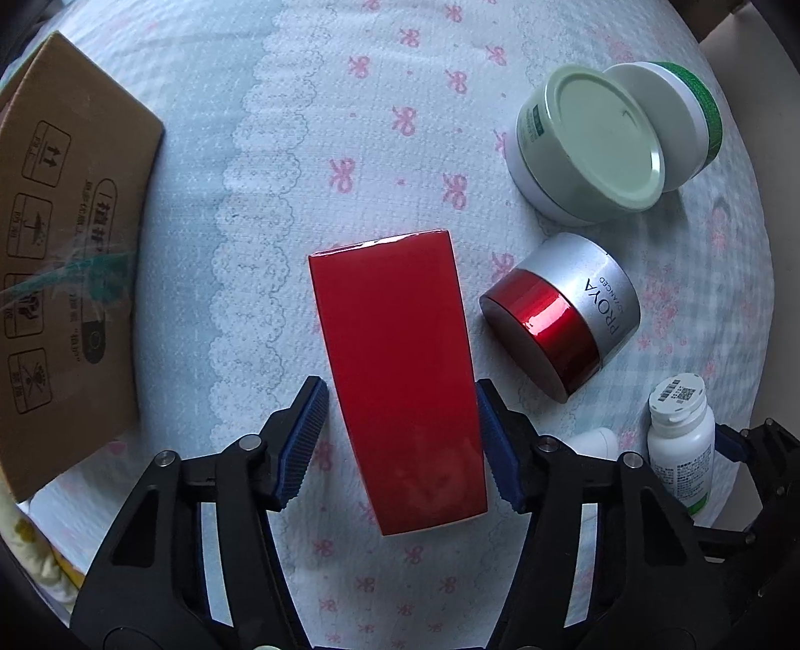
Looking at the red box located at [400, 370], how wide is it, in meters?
About 0.041 m.
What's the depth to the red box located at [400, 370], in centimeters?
Roughly 8.7 cm.
